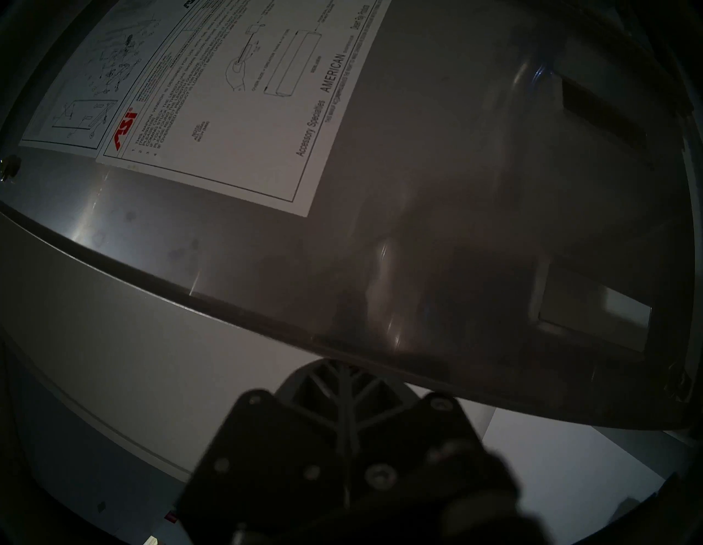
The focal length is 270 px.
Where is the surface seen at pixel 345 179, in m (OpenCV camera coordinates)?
(-0.002, -0.042, 0.117)

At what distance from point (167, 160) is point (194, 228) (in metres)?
0.041

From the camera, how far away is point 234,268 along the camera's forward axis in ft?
0.373

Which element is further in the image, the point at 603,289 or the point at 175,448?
the point at 175,448

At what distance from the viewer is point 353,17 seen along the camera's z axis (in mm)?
133

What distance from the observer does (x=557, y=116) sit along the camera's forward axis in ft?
0.403

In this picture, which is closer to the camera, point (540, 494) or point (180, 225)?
point (180, 225)

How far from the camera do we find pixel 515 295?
0.113 meters

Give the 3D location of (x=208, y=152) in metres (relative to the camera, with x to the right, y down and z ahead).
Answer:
(-0.068, -0.058, 0.120)

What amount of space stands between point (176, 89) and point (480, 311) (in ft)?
0.635

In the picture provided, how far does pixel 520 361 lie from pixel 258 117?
0.548ft

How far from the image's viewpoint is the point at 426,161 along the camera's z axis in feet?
0.385

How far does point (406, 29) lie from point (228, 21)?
0.110 metres

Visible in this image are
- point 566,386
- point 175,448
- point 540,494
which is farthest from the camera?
point 175,448

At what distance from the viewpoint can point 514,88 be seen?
0.124 m

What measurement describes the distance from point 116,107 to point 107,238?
8.5 cm

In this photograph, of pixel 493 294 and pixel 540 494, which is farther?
pixel 540 494

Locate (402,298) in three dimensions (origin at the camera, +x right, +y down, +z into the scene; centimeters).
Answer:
(2.2, 1.0, 11.1)

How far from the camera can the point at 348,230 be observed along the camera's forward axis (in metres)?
0.113

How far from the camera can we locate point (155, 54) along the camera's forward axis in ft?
0.428

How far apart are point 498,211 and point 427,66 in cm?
8.6

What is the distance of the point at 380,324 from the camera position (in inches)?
4.34

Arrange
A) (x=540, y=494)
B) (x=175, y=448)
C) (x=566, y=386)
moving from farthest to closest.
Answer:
1. (x=175, y=448)
2. (x=540, y=494)
3. (x=566, y=386)
